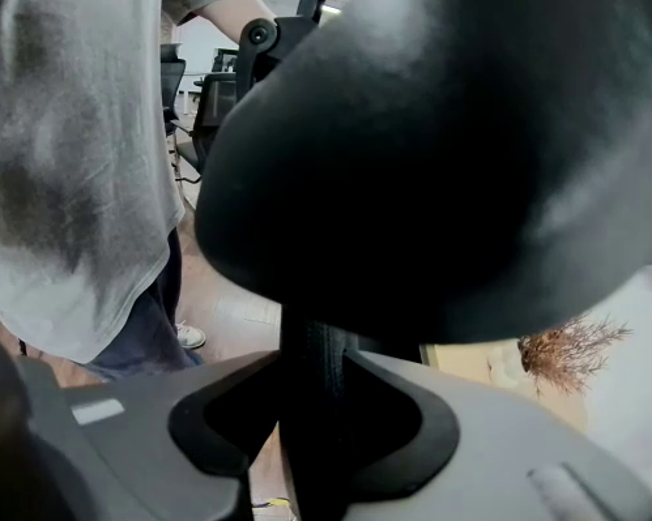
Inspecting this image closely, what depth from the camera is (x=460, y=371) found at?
1.010 feet

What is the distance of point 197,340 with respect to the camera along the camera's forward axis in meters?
0.777

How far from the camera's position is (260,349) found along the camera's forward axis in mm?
877

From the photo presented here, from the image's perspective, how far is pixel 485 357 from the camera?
1.132 feet

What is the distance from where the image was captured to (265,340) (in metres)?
0.914

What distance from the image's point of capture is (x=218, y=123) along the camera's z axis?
0.855m

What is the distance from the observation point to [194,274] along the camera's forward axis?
3.259 ft

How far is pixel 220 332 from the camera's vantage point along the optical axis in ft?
2.815

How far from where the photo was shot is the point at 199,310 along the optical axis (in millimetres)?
887
